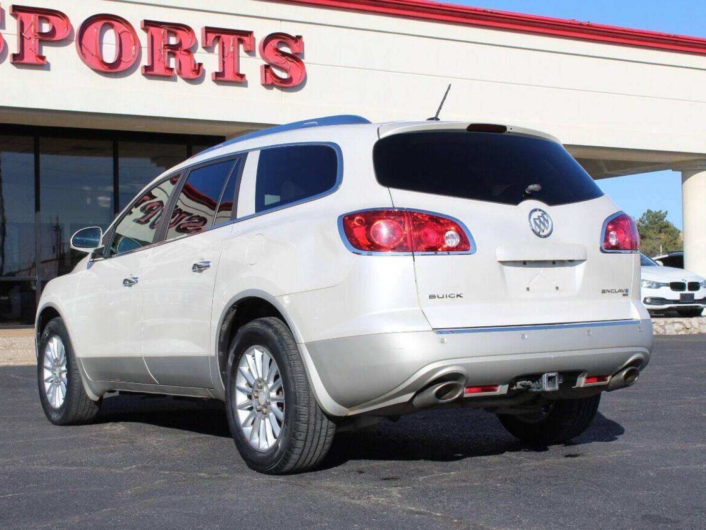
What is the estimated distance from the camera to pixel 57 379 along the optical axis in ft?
24.9

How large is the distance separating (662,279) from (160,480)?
52.8 ft

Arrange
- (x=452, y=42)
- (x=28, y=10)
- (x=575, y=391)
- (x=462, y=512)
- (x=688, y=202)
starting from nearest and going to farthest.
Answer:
1. (x=462, y=512)
2. (x=575, y=391)
3. (x=28, y=10)
4. (x=452, y=42)
5. (x=688, y=202)

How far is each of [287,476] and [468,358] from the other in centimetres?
126

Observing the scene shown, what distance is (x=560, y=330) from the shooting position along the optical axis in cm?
490

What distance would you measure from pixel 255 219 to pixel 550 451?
2.30 meters

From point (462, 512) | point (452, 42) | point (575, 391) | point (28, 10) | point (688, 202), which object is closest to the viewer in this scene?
point (462, 512)

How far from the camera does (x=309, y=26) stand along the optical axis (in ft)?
57.5

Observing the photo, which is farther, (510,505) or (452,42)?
(452,42)

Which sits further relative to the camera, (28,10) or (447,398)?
(28,10)

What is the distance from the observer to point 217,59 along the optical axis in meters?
16.8

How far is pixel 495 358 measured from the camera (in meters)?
4.69

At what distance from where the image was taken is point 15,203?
18.3 meters

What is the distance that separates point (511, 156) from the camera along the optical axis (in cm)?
528

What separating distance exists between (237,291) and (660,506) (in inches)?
96.7

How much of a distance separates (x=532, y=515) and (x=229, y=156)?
295 centimetres

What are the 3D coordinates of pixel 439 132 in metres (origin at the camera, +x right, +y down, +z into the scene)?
(0.46, -0.71, 5.16)

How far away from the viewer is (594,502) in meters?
4.51

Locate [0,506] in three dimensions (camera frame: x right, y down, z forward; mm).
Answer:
(-1701, 1162, 4633)

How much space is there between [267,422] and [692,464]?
2397 millimetres

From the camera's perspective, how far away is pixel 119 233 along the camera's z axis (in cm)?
705

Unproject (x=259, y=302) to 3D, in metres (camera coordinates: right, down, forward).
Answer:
(-0.52, 0.21, 5.34)
